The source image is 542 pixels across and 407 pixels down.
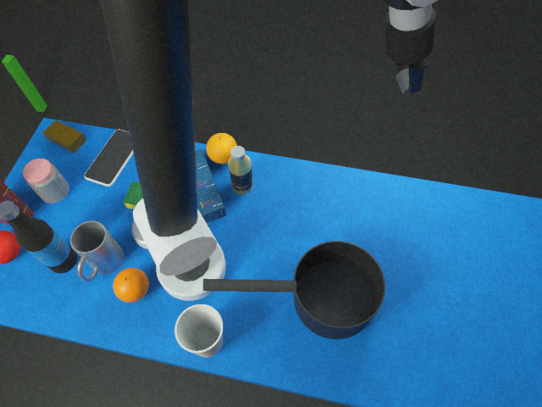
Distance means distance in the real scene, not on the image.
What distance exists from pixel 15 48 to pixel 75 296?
6.939 feet

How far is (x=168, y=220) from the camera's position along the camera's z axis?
671 mm

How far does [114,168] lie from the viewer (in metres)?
1.059

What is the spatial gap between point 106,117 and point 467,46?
193.8cm

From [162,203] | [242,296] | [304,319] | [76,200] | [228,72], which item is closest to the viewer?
[162,203]

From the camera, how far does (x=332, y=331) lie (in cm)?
79.6

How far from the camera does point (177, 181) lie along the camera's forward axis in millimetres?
600

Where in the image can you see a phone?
(111,159)

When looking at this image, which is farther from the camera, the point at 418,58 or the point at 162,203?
the point at 418,58

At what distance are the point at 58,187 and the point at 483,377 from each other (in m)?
0.964

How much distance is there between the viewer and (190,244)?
0.721 m

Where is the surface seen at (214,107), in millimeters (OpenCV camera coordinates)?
(-281, -480, 2187)

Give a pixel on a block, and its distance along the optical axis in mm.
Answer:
[64,136], 1086 mm

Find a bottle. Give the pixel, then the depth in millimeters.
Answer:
[240,171], 942 millimeters

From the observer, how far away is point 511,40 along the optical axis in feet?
7.812

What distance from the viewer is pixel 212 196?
3.204 ft

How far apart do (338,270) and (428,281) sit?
0.188 metres

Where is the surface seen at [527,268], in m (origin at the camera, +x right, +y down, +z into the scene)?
(0.537, 0.136, 0.917)

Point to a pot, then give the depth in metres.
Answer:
[326,288], 0.901 metres

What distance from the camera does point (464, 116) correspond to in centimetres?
212.1

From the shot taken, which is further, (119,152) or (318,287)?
(119,152)
